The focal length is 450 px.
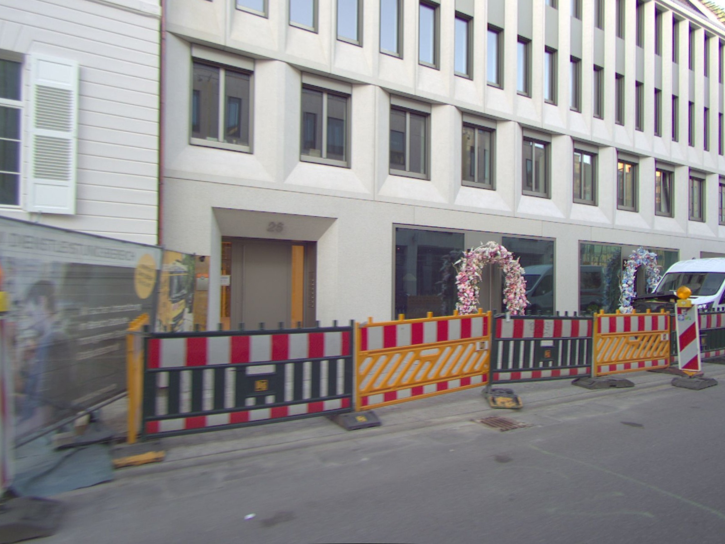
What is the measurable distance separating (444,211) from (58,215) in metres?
9.34

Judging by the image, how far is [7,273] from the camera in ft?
11.7

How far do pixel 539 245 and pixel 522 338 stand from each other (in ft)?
123

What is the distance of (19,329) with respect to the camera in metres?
3.63

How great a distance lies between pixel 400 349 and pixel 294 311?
144cm

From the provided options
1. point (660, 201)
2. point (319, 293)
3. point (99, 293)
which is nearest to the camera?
point (99, 293)

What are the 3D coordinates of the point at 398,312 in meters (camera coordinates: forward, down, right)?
(5.33, 0.47, 0.44)

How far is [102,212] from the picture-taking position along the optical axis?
854 centimetres

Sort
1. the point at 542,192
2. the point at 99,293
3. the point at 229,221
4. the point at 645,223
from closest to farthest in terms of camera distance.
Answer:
the point at 99,293 < the point at 229,221 < the point at 542,192 < the point at 645,223

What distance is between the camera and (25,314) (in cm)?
373

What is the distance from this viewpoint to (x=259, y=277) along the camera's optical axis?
11.8 metres

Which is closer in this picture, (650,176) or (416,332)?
(416,332)

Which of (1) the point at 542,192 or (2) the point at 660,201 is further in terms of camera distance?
(2) the point at 660,201

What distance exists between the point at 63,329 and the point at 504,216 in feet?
41.2

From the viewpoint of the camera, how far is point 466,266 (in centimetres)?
1286

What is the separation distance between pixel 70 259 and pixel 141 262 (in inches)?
54.1

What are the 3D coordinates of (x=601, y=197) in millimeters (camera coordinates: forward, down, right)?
(16824, -2689, 9081)

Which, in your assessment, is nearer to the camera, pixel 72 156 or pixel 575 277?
pixel 72 156

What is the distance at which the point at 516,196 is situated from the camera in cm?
1463

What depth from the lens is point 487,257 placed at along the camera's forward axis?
1331 centimetres

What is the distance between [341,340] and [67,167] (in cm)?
657

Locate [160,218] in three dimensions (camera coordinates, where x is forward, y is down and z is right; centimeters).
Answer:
(948, -109, -426)

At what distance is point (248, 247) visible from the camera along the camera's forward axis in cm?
1166
